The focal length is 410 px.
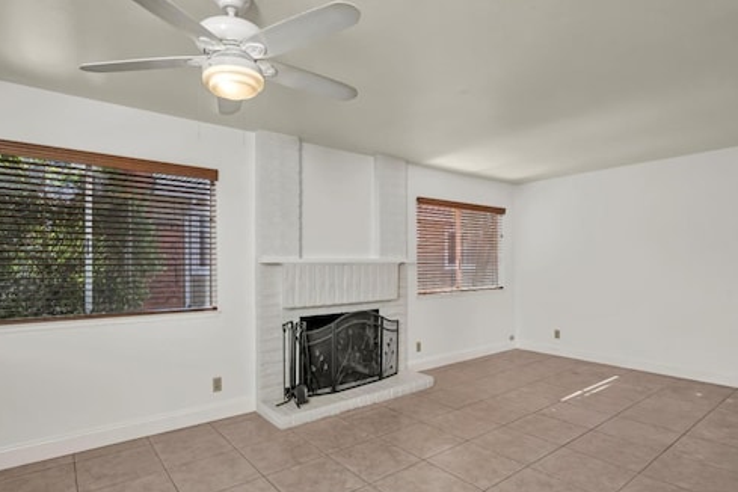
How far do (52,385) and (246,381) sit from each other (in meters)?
1.45

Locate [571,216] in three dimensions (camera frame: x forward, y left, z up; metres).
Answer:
(5.76, -2.79, 0.40)

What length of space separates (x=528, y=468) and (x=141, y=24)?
347 cm

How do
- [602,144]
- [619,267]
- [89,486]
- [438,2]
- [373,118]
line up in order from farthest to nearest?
[619,267] → [602,144] → [373,118] → [89,486] → [438,2]

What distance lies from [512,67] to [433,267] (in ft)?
10.3

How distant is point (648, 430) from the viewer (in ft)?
11.0

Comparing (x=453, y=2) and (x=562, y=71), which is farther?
(x=562, y=71)

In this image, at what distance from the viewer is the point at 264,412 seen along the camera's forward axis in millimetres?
3540

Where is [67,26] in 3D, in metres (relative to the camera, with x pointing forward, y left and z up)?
(2.00, 1.51, 1.10)

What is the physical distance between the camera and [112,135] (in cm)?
304

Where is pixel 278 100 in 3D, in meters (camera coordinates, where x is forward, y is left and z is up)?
(2.99, 0.67, 1.07)

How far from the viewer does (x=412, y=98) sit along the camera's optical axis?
3.02 m

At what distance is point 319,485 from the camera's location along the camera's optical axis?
2.51 meters

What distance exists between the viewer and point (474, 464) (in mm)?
2809

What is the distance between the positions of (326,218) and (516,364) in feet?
10.4

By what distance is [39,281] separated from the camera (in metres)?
2.76

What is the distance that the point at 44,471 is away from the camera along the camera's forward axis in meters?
2.60

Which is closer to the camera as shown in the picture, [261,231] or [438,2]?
[438,2]

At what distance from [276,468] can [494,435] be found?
1.70 meters

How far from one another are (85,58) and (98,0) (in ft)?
2.15

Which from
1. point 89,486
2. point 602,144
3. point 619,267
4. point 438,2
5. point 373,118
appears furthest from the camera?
point 619,267

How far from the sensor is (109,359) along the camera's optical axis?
3.00m

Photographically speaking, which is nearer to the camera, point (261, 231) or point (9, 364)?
point (9, 364)
